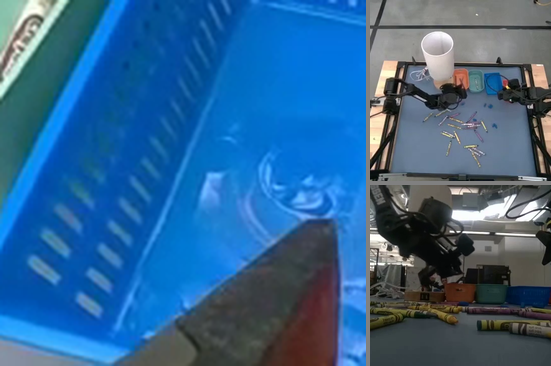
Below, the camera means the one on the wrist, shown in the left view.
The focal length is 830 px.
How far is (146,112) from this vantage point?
0.790ft

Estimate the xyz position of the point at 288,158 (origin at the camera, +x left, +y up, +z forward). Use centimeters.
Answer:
(-3.2, 0.7, 25.5)

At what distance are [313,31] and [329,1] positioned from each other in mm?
11

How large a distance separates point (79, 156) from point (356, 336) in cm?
8.8

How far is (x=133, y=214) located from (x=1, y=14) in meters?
0.10

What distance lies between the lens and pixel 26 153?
239mm

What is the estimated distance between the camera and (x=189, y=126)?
26.3 cm

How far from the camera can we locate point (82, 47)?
0.24 metres

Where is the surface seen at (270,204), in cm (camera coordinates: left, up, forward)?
(-2.6, -0.6, 25.0)

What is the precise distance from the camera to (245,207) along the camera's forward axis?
0.25 m

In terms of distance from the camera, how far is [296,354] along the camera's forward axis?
0.08 m

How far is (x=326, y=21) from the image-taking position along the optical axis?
27.5 cm

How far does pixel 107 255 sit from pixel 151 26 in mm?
63

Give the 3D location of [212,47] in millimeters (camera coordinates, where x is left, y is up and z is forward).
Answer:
(-10, 43, 268)

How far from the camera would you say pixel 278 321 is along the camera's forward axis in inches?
3.00

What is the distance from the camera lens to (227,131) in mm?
264

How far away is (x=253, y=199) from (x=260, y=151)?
16 millimetres

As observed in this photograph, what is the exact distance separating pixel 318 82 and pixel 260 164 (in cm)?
3.4
